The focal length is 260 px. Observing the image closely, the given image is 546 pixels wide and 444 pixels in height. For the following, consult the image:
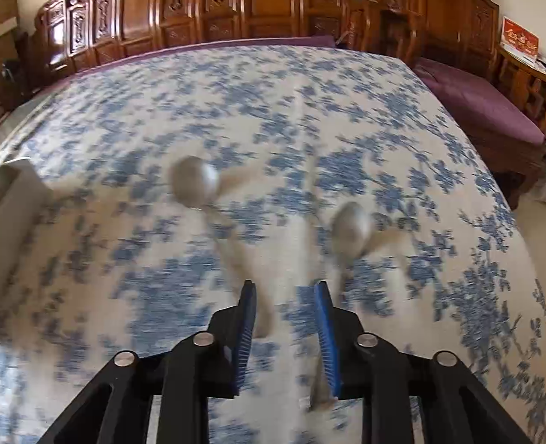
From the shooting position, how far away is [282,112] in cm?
30.8

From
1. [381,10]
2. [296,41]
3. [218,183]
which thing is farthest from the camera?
[296,41]

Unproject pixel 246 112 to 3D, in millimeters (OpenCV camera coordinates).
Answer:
(-35, -136, 309)

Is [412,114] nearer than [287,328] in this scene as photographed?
No

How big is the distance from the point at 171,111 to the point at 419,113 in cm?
35.2

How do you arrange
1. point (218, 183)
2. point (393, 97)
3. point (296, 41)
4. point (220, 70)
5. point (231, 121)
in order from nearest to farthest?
point (218, 183), point (231, 121), point (393, 97), point (220, 70), point (296, 41)

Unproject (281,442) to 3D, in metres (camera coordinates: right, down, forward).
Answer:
(0.003, 0.121, 0.108)

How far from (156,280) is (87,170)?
198 mm

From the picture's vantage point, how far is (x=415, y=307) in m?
0.154

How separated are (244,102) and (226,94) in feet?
0.144

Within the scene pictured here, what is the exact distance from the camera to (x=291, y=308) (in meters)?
0.160

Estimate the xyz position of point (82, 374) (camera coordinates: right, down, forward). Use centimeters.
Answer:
(-13.6, 10.6, 12.6)

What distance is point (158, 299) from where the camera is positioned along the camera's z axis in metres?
0.164

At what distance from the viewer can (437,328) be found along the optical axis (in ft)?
0.467

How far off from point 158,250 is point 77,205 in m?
0.132

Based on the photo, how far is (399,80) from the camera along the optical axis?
0.399 meters

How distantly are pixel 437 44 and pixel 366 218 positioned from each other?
4.172 feet

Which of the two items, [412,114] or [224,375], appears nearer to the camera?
[224,375]

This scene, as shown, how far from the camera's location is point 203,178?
23.2 centimetres

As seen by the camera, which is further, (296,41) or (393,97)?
(296,41)

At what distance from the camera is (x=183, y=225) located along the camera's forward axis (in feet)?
0.666

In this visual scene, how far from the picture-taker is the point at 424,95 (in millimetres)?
362

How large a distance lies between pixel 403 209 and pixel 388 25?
810 mm
